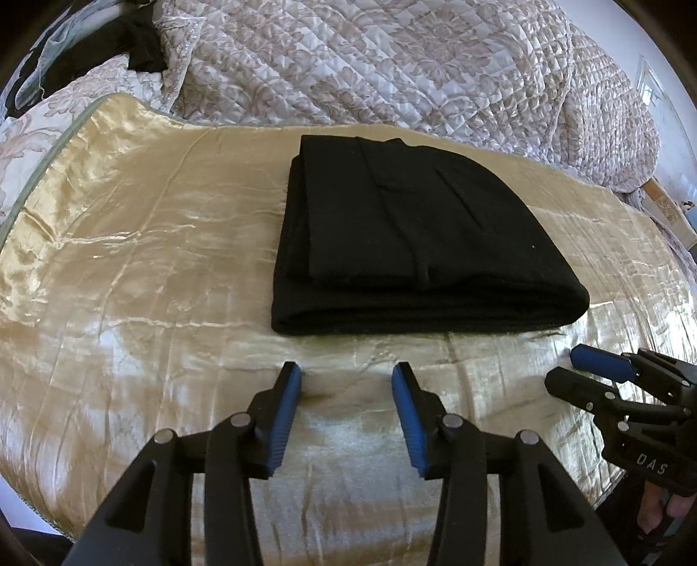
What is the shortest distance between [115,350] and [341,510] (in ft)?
0.462

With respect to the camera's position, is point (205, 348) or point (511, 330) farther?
point (511, 330)

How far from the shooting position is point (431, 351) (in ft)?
0.441

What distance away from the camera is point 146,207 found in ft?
0.589

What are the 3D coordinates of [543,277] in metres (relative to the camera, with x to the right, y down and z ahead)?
(0.120, -0.013, 0.130)

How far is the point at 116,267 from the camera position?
13.8cm

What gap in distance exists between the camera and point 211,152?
0.250 meters

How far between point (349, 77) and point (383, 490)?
526 mm

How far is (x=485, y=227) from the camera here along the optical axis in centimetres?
15.7

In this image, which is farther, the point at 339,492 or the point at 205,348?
the point at 205,348

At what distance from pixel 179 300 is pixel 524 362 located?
208mm

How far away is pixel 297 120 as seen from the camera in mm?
396

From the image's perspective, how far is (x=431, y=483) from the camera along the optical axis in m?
0.094

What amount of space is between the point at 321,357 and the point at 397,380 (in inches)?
1.56

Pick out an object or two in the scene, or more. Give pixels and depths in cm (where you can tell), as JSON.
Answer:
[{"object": "bright window", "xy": [647, 90]}, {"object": "grey floral quilt", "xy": [392, 65]}, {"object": "bed", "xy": [131, 270], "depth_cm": 13.9}]

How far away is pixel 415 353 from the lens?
0.437 feet

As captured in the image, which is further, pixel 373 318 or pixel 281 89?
pixel 281 89

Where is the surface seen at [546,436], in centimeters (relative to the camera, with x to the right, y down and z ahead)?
(11.4, 7.8, 10.5)
